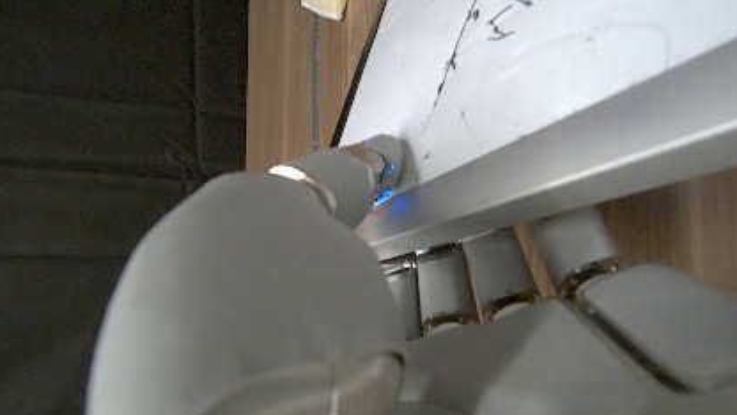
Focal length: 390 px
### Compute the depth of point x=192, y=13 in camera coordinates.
Around 67.2 cm.

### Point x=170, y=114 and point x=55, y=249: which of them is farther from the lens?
Farther: point x=170, y=114

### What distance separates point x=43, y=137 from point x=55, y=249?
approx 13.7 cm

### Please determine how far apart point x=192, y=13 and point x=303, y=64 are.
About 29.4 cm apart.

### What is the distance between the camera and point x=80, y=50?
It's roughly 58.0 cm from the lens.

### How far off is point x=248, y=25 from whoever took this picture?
Its depth is about 70.8 cm.

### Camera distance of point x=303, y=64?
Looks like 50.5 cm.

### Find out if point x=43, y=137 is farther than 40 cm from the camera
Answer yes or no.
yes

